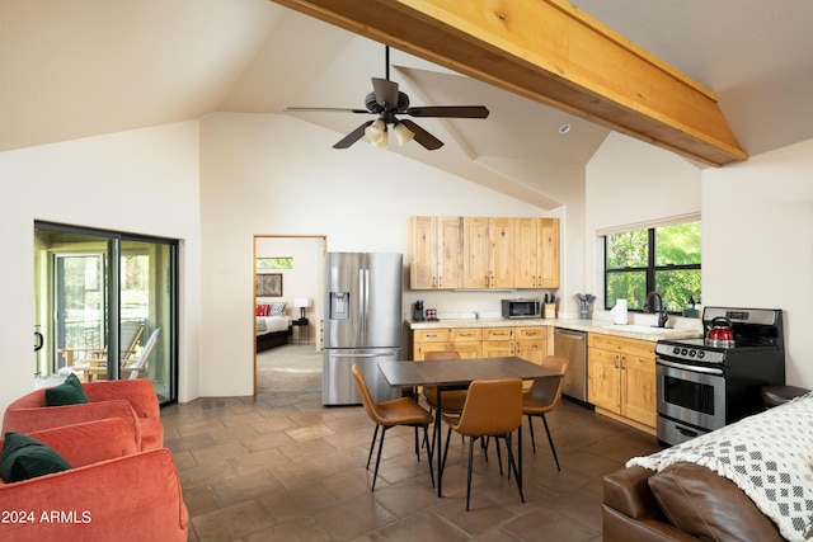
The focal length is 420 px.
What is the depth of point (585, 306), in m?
5.344
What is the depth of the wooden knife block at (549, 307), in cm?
561.7
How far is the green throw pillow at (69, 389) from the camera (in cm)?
256.2
